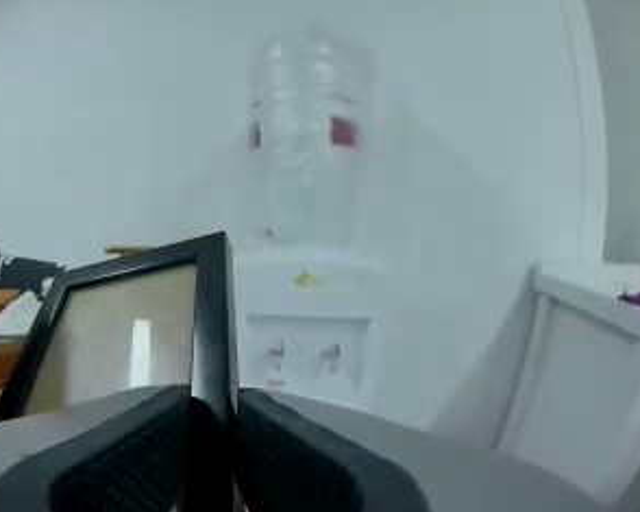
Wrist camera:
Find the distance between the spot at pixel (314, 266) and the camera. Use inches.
25.2in.
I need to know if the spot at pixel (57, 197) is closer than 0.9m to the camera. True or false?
False.
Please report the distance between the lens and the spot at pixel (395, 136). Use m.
0.991m.
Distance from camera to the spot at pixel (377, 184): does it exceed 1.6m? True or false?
False.
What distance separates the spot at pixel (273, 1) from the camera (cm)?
97.1cm.
